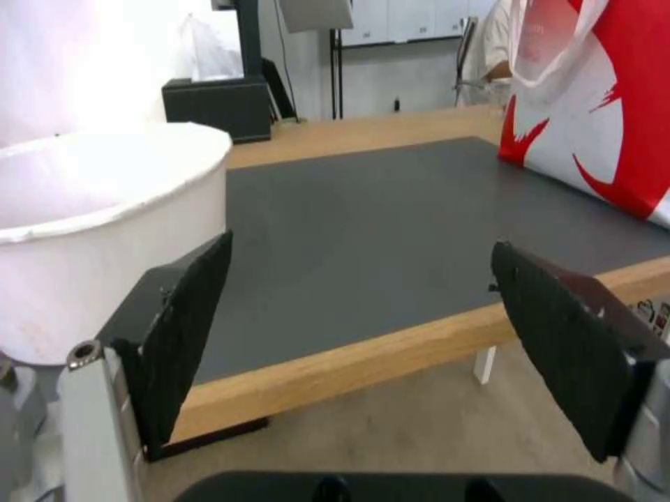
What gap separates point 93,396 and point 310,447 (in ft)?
3.619

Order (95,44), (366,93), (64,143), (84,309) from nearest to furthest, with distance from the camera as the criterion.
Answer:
(84,309)
(64,143)
(95,44)
(366,93)

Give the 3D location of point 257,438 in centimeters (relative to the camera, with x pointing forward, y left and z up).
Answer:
(111.8, 25.4, -46.1)

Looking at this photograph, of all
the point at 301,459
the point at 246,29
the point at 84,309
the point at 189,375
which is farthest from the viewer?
the point at 301,459

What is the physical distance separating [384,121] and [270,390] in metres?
0.677

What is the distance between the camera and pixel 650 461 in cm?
6.9

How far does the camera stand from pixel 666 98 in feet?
1.084

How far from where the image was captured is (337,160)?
0.594m

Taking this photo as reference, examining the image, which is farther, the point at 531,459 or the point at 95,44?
the point at 531,459

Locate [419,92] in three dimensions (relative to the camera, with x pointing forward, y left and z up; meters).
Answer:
(3.491, -0.887, 1.246)

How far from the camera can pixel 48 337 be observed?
234 mm

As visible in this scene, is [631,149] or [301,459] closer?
[631,149]

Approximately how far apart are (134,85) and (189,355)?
812 mm

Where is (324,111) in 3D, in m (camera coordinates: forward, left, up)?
(3.225, 0.085, 1.013)

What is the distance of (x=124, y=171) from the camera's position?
0.380 m

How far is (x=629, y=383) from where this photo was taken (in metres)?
0.071

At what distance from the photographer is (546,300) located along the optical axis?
94 mm

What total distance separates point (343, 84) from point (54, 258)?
10.770ft

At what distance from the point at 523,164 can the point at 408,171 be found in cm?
17.7

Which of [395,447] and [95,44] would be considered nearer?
[95,44]

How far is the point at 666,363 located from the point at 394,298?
230 mm

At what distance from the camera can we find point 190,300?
0.098 meters

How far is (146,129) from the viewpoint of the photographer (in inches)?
14.85
